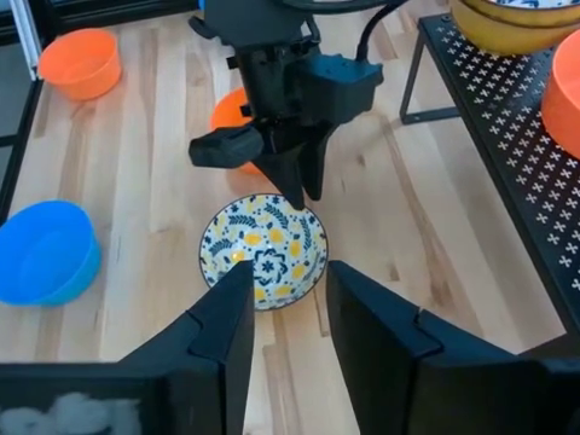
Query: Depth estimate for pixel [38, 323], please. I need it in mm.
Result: 396 mm
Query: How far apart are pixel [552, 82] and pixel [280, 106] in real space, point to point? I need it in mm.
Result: 190 mm
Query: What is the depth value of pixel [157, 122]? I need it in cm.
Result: 52.9 cm
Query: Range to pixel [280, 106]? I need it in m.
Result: 0.310 m
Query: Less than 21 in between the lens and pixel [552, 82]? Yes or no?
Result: yes
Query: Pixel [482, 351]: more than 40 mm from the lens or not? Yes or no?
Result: yes
